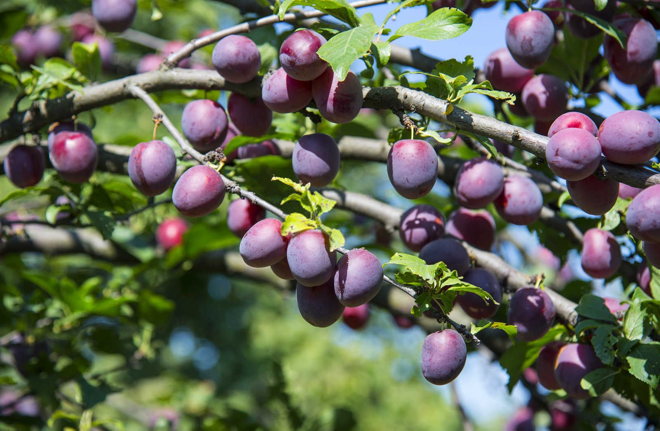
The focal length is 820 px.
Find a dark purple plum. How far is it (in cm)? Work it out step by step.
Position in the image: (412, 168)
Endpoints: (409, 139), (416, 198)
Size in the image = √((416 − 409)² + (198 − 139)²) = 59 px
Physical size ≈ 4.0 cm
Distance from the camera = focal length × physical size / size in the image = 820 × 4.0 / 59 = 55.6 cm
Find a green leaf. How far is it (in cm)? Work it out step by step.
Position in the image: (436, 26)
Endpoints: (389, 37), (471, 19)
Size in the image = √((471 − 389)² + (37 − 19)²) = 84 px
Physical size ≈ 6.0 cm
Distance from the camera = focal length × physical size / size in the image = 820 × 6.0 / 84 = 58.6 cm
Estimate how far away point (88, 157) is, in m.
0.670
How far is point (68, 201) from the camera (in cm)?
77.7
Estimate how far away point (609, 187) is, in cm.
53.1
